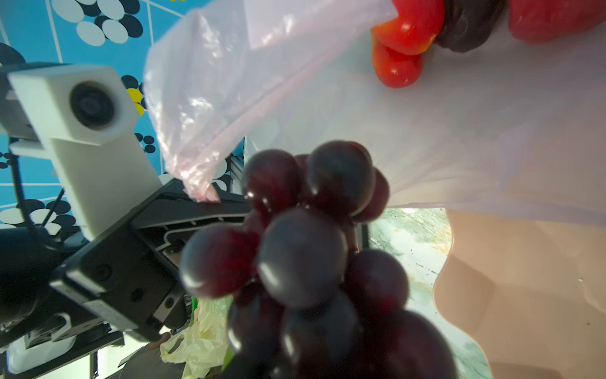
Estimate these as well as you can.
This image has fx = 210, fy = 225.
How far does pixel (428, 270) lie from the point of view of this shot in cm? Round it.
26 cm.

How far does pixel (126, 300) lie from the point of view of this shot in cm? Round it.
11 cm.

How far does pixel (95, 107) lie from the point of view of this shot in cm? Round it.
10 cm.

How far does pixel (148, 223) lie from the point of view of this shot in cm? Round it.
11 cm.

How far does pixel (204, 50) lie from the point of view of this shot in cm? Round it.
6 cm.

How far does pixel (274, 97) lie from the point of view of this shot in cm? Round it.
7 cm.

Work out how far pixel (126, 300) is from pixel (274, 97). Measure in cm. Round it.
13 cm.

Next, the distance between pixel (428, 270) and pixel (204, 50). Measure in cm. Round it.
29 cm.

